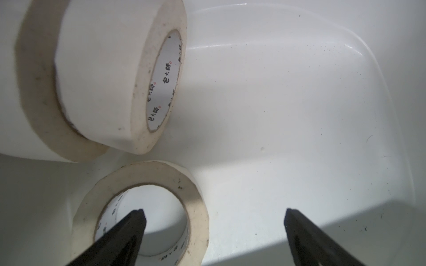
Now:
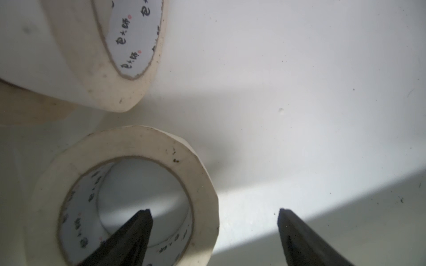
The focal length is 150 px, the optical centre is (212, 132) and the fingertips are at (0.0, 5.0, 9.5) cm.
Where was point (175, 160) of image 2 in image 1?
[179, 187]
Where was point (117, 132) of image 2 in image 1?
[141, 165]
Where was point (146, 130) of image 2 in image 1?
[161, 164]
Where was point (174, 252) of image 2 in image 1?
[173, 259]
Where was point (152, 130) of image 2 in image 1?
[165, 165]
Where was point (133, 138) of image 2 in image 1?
[152, 170]
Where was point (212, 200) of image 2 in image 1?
[205, 218]
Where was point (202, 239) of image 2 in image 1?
[195, 249]
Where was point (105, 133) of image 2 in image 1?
[133, 166]
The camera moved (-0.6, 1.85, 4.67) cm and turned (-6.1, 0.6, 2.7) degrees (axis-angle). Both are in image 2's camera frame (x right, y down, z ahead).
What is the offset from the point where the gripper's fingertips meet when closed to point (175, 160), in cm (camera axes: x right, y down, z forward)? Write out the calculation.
Same point in image 1: (179, 187)
Lens distortion: small, but non-square pixels can throw off triangulation
Depth by eye ≈ 9.2 cm
Right of the camera = (x - centre x) × depth / focal length = (175 - 212) × 9.2 / 150 = -2.3 cm
Down from the camera = (y - centre y) × depth / focal length = (160 - 132) × 9.2 / 150 = 1.7 cm
Offset = (right, down, depth) - fingertips = (-2.3, 1.7, 9.2) - (0.0, 5.0, 9.5) = (-2.3, -3.3, -0.3) cm
Between the fingers? no
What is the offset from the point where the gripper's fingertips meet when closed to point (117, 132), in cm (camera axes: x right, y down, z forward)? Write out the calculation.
Same point in image 1: (141, 165)
Lens distortion: small
Corrected for the turn = (141, 165) rotated by (6.1, -0.6, -2.7) degrees = (142, 152)
Disparity in x = 142 - 117 = 25 px
Pixels from centre = 142 - 212 = -70 px
Depth = (focal length × move right - pixels from centre × move ahead) / disparity = (150 × (-0.6) - (-70) × 4.67) / 25 = (-90 - (-326.9)) / 25 = 236.9 / 25 = 9.5 cm
Right of the camera = (x - centre x) × depth / focal length = (117 - 212) × 9.5 / 150 = -6.0 cm
Down from the camera = (y - centre y) × depth / focal length = (132 - 132) × 9.5 / 150 = 0.0 cm
Offset = (right, down, depth) - fingertips = (-6.0, 0.0, 9.5) - (0.0, 5.0, 9.5) = (-6.0, -5.0, 0.0) cm
Between the fingers? no
